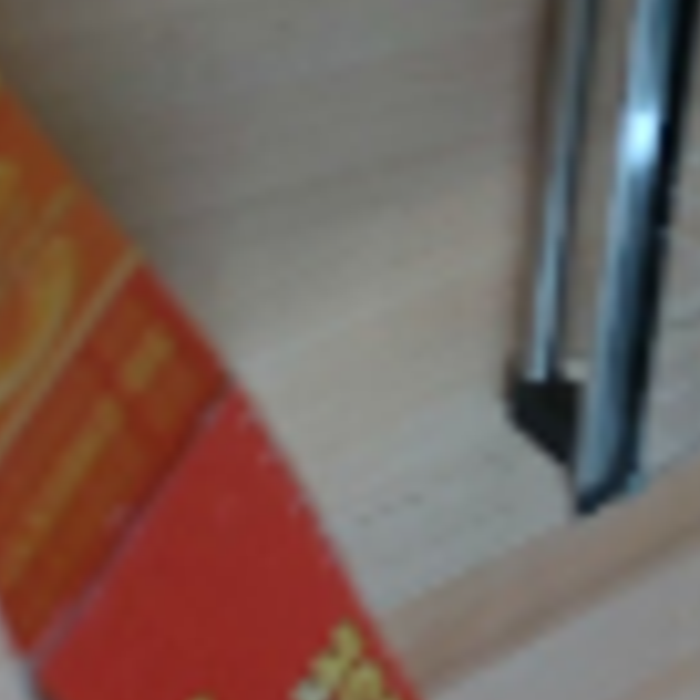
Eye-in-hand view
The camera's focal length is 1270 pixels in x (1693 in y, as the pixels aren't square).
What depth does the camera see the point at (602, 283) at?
It's about 15.6in away.
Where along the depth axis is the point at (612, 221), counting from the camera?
Roughly 15.4in.
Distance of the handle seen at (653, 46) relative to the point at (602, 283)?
About 2.2in, straight-line.
